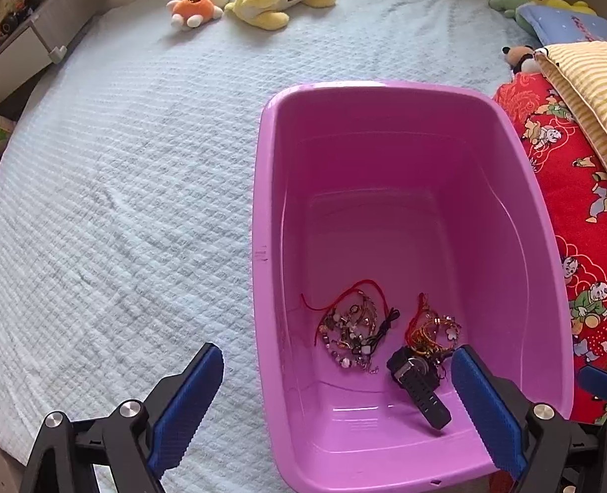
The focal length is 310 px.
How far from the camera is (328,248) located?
0.404 meters

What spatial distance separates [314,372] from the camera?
1.158ft

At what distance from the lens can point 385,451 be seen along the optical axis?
215mm

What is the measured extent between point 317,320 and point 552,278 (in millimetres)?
273

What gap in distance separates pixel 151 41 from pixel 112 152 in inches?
15.11

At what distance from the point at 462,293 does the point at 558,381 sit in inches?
7.81

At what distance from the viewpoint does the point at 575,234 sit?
0.217 meters

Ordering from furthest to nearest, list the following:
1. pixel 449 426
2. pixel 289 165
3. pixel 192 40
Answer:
pixel 192 40, pixel 289 165, pixel 449 426

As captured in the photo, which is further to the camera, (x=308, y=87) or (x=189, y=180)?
(x=189, y=180)

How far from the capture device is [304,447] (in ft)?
0.665

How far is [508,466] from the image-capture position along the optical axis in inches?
2.12

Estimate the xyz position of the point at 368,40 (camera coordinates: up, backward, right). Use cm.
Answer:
(44.7, -53.8, 12.5)

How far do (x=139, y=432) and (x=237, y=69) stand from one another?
2.037 feet

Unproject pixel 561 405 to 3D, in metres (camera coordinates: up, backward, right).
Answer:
(-0.133, -0.160, 0.212)

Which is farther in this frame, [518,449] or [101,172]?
[101,172]

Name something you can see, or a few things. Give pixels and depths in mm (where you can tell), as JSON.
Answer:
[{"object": "pale blue quilted cover", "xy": [114, 205], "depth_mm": 458}, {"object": "black watch", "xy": [417, 386], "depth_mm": 266}, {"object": "bedside shelf", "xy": [40, 41]}, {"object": "pink plastic tub", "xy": [283, 170]}]

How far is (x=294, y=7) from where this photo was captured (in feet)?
1.960

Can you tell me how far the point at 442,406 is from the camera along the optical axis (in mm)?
228
